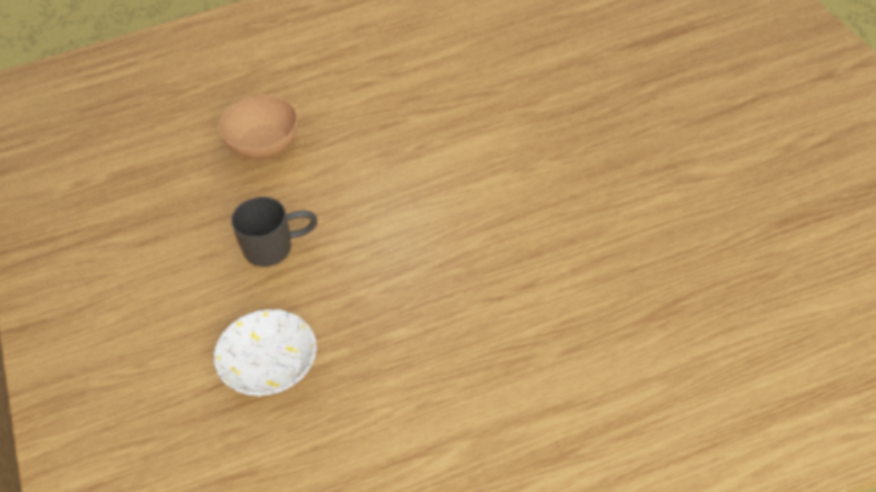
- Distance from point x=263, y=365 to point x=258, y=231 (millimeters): 220 millimeters
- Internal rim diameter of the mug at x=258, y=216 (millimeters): 68 millimeters
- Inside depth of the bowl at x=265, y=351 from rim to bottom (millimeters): 25 millimeters
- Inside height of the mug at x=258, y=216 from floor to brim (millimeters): 59 millimeters
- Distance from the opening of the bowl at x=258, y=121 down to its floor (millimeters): 38 millimeters
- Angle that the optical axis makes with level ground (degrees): 50 degrees
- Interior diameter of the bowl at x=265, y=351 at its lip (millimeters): 117 millimeters
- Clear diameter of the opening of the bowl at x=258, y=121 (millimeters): 111 millimeters
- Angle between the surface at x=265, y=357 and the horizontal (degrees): 0 degrees
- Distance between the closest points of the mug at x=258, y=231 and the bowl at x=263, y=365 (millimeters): 93 millimeters
